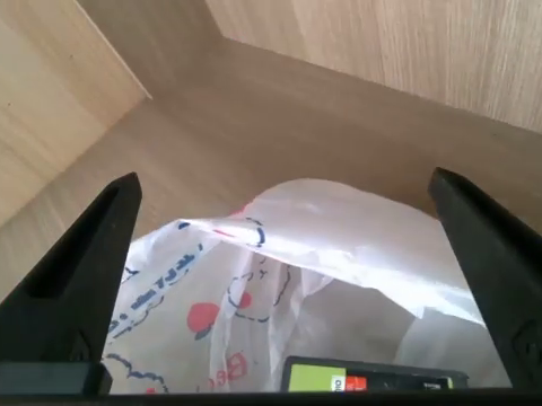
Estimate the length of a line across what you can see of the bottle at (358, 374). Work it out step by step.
Actual size ≈ 9.6 cm
Edges: (282, 374), (464, 374)
Size in pixels = 464 - 282 = 182 px
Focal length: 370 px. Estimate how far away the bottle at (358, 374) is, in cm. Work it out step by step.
Depth = focal length × actual size / size in pixels = 370 × 9.6 / 182 = 19.5 cm
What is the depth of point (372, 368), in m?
0.197
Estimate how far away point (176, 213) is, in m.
0.375
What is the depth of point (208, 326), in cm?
27.9
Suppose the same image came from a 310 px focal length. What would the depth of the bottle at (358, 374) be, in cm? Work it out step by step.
Depth = focal length × actual size / size in pixels = 310 × 9.6 / 182 = 16.4 cm
